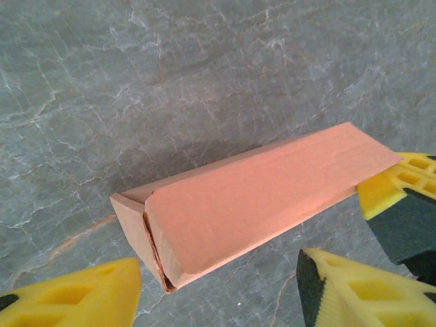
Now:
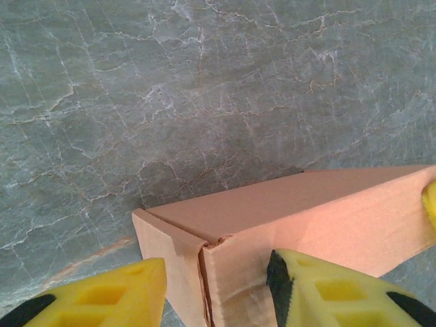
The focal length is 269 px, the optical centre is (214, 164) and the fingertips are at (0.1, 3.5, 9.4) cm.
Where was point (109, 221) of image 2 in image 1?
[97, 200]
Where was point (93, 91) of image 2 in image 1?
[71, 95]
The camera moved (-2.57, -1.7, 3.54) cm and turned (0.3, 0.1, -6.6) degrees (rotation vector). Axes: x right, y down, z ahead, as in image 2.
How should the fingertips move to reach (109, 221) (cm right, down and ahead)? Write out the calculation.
Same point in image 1: (97, 200)
Lens distortion: small
Corrected for the turn = (97, 200) rotated by (-0.3, -0.1, 6.6) degrees = (93, 188)
Disparity in y = 188 - 221 = -33 px
Pixels from centre = 188 - 164 = 24 px
Depth = (focal length · move down - pixels from centre · move ahead) / disparity = (269 · (-1.7) - 24 · 3.54) / (-33) = (-457.3 - 84.96) / (-33) = -542.26 / (-33) = 16.4 cm
Right of the camera = (x - centre x) · depth / focal length = (109 - 214) · 16.4 / 269 = -6.4 cm
Down from the camera = (y - centre y) · depth / focal length = (221 - 164) · 16.4 / 269 = 3.5 cm
Offset = (right, down, depth) - fingertips = (-6.4, 3.5, 16.4) - (0.1, 3.5, 9.4) = (-6.5, 0.0, 7.0) cm
Between the fingers? no
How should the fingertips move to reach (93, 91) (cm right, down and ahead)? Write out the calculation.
Same point in image 1: (71, 95)
Lens distortion: small
Corrected for the turn = (71, 95) rotated by (-0.3, -0.1, 6.6) degrees = (79, 80)
Disparity in x = 79 - 93 = -14 px
Pixels from centre = 79 - 214 = -135 px
Depth = (focal length · move right - pixels from centre · move ahead) / disparity = (269 · (-2.57) - (-135) · 3.54) / (-14) = (-691.33 - (-477.9)) / (-14) = -213.43 / (-14) = 15.2 cm
Right of the camera = (x - centre x) · depth / focal length = (93 - 214) · 15.2 / 269 = -6.8 cm
Down from the camera = (y - centre y) · depth / focal length = (91 - 164) · 15.2 / 269 = -4.1 cm
Offset = (right, down, depth) - fingertips = (-6.8, -4.1, 15.2) - (0.1, 3.5, 9.4) = (-6.9, -7.6, 5.8) cm
Between the fingers? no
